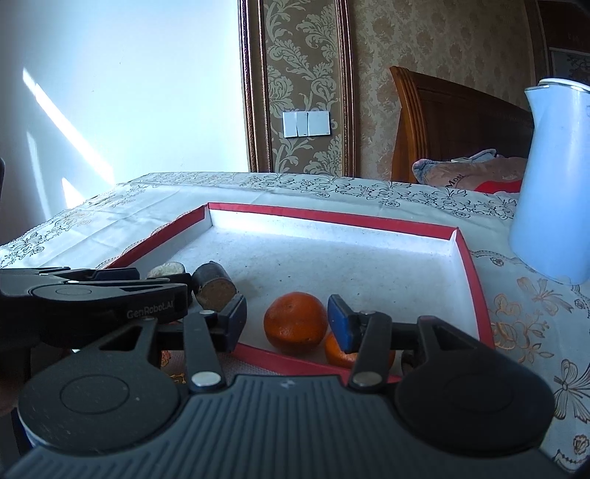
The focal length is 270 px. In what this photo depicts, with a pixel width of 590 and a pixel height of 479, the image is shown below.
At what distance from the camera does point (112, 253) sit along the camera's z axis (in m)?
0.323

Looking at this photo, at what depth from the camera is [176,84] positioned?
77.1cm

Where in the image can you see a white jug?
(553,177)

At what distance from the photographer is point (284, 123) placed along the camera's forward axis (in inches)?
34.90

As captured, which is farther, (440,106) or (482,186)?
(440,106)

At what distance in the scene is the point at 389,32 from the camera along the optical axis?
2.990ft

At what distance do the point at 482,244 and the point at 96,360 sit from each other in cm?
38.3

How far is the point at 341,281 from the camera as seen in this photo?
24.7cm

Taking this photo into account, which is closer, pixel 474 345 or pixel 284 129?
pixel 474 345

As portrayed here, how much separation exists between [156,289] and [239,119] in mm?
841

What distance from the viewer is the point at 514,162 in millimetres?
1109

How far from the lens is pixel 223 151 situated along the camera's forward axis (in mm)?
898

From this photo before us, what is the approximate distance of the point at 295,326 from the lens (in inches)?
6.51

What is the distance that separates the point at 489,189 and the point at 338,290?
0.864 meters

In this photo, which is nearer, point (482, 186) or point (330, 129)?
point (482, 186)

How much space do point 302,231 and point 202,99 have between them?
72.7 centimetres

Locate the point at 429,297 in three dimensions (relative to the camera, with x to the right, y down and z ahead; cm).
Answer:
(12.6, 5.7, 21.5)

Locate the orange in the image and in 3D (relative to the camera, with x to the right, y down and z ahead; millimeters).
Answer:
[295, 323], at (6, 57, 166)

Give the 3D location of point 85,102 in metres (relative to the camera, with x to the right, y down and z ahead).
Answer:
(-0.701, -0.456, 0.685)
